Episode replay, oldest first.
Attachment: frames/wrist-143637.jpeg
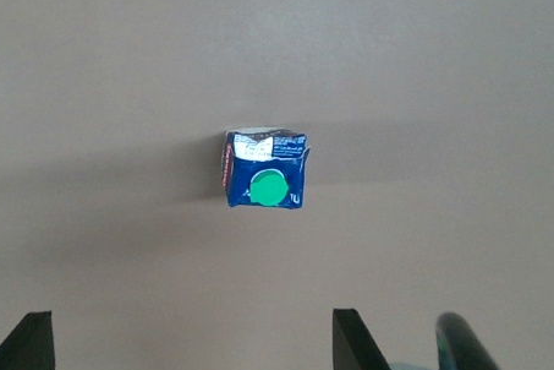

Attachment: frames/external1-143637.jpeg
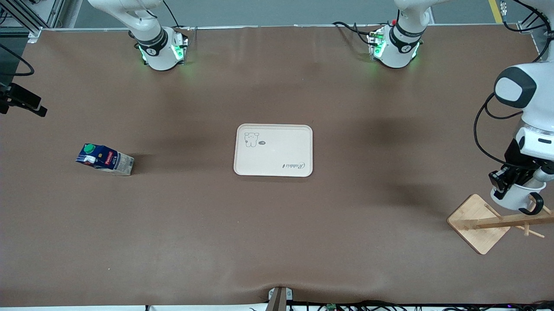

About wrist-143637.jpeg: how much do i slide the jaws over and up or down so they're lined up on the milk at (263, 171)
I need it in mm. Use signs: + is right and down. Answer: [48, -8]
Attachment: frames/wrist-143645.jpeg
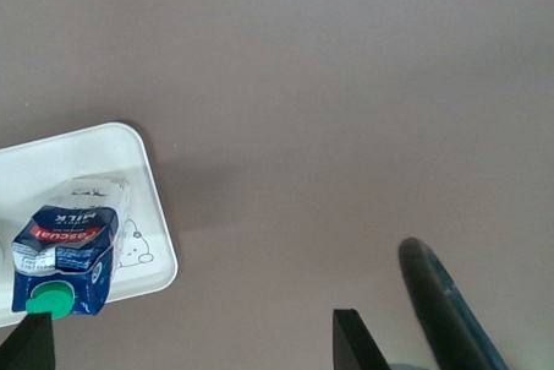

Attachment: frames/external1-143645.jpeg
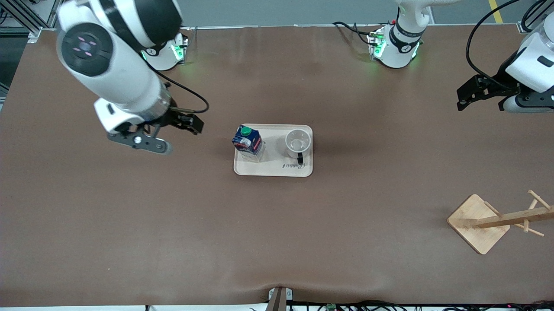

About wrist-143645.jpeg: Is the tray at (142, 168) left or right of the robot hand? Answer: left
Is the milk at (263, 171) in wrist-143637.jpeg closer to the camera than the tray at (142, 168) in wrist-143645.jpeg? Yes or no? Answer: yes
